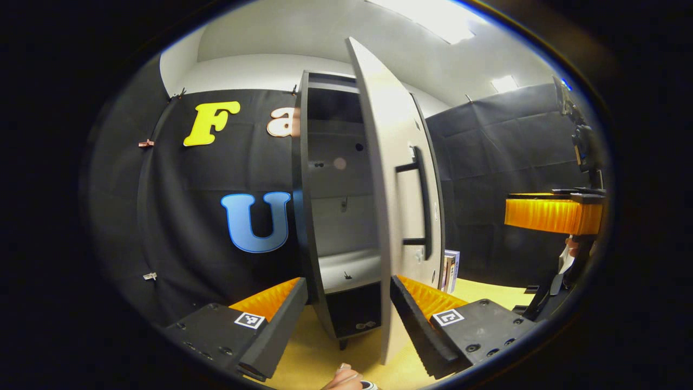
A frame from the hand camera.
**How far back from the lens is the spot at pixel (332, 280)? Tell me briefly.**
Maybe 0.381 meters.

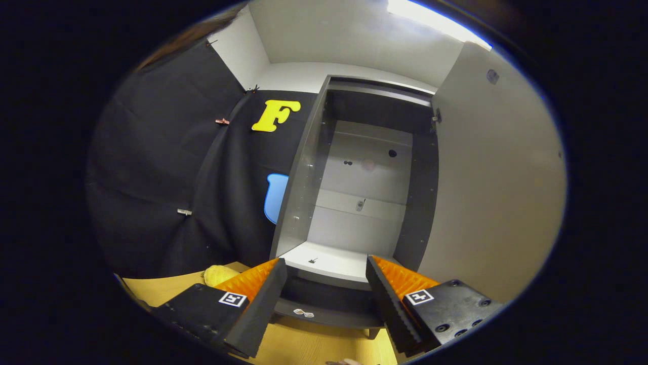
**How far back from the lens is the spot at pixel (405, 139)? Tell me briefly.**
Maybe 0.640 meters.

